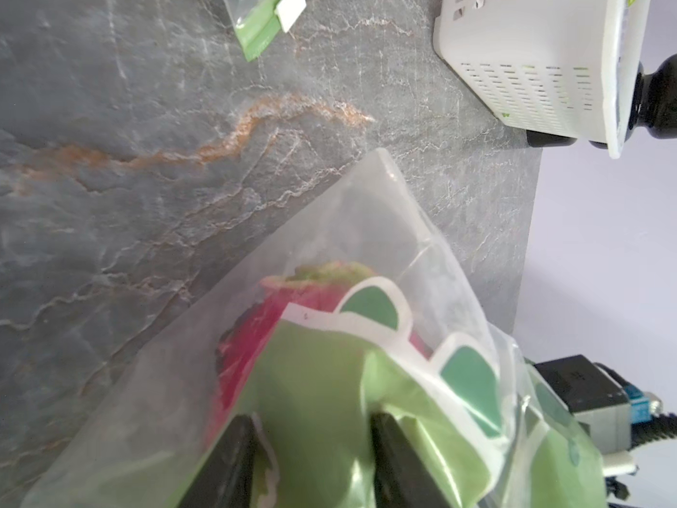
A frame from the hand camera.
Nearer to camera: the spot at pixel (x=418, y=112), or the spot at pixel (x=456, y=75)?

The spot at pixel (x=418, y=112)

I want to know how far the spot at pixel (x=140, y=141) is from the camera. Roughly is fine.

10 cm

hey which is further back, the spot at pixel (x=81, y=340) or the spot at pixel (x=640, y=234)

The spot at pixel (x=640, y=234)

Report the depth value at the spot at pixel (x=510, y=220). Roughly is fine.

49 cm

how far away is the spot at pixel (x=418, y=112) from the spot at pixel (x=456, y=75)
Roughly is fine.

7 cm

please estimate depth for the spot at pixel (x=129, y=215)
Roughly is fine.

11 cm

